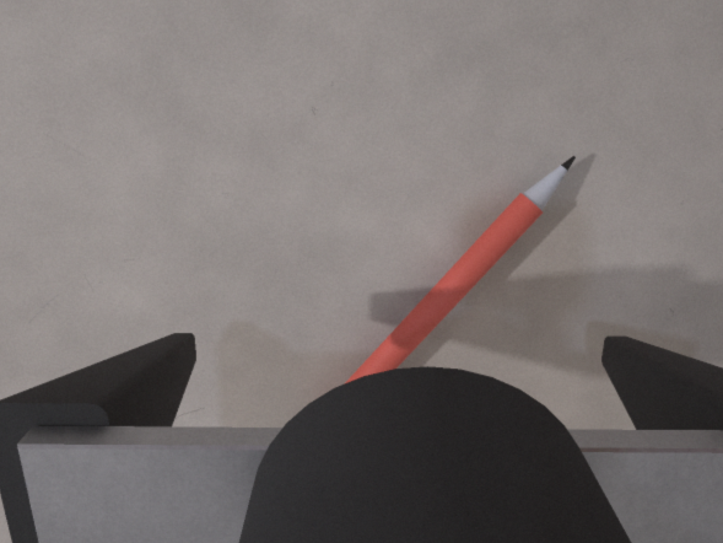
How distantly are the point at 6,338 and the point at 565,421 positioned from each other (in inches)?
7.15

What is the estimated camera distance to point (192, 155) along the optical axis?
0.173 m

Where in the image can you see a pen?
(463,275)

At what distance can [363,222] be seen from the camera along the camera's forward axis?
7.14 inches

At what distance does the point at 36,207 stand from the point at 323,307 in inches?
3.46

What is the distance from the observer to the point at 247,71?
167 mm

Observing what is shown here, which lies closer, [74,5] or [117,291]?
[74,5]

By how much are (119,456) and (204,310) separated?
0.093 metres

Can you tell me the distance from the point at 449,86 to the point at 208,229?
0.081m

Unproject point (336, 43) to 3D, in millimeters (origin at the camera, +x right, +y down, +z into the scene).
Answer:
(-7, -62, 165)

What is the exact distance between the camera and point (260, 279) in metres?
0.185

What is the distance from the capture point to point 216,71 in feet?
0.545

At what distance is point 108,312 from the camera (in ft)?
0.610

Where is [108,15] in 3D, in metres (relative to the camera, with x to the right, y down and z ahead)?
(-0.067, -0.067, 0.161)

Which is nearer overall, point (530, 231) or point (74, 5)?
point (74, 5)

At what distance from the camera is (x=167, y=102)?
0.168m

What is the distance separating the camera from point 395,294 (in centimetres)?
18.9
